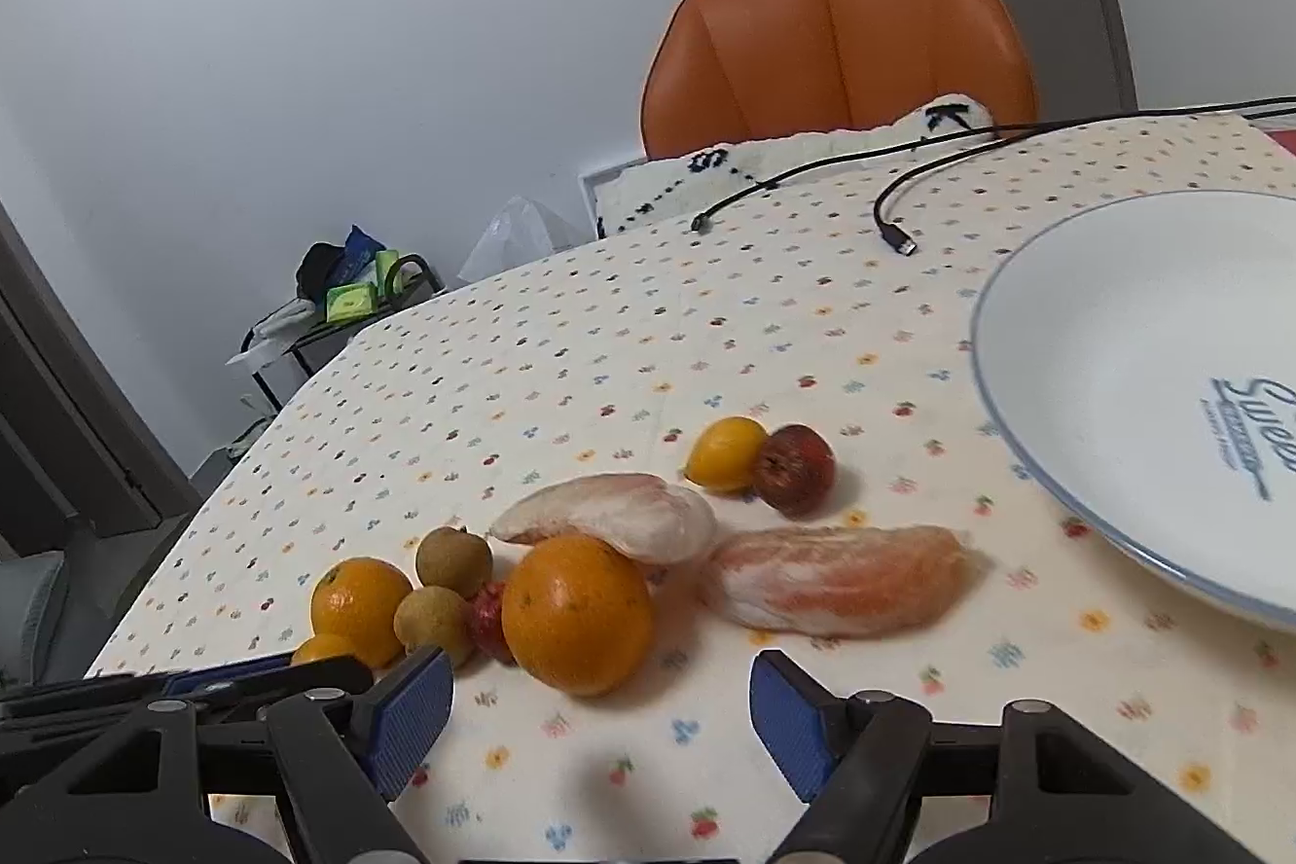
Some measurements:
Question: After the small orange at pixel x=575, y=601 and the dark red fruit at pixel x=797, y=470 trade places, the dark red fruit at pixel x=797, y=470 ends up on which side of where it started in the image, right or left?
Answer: Left.

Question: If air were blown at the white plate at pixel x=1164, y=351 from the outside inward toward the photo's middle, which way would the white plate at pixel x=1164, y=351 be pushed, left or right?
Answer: Left.

